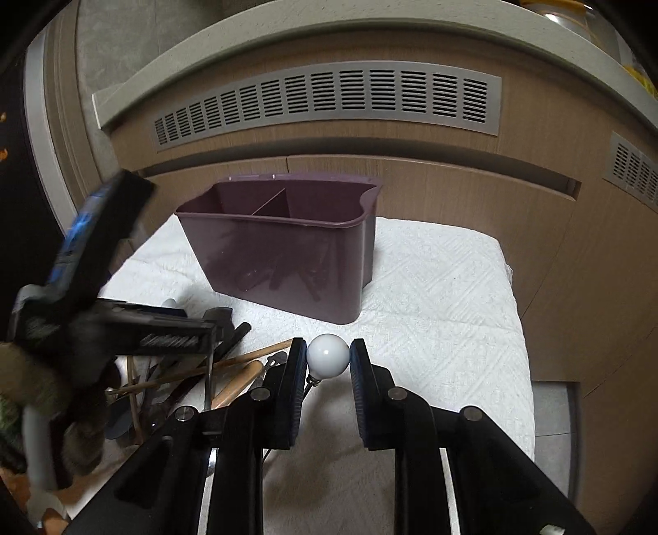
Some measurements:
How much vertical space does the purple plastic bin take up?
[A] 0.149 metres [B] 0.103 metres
B
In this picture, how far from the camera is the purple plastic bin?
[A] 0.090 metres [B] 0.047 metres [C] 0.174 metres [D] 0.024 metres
C
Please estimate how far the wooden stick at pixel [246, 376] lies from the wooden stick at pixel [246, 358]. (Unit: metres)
0.018 metres
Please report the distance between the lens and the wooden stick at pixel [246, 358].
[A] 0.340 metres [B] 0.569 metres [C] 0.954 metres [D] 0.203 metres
D
